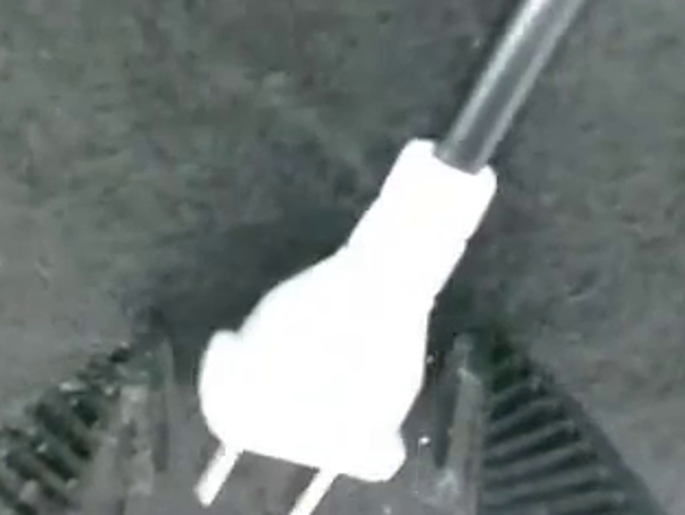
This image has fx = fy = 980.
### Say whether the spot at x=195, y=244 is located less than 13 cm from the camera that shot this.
yes

